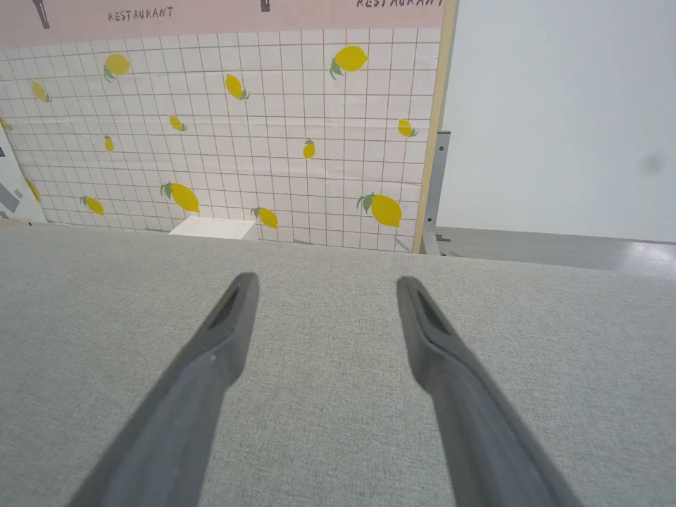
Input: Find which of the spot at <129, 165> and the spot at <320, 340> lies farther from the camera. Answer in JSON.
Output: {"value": "spot at <129, 165>"}
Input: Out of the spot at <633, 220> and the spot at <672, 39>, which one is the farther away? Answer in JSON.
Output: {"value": "spot at <633, 220>"}
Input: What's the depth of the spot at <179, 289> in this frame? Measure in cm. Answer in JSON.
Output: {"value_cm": 35.6}
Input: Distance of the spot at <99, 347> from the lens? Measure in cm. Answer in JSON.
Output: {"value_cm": 28.2}
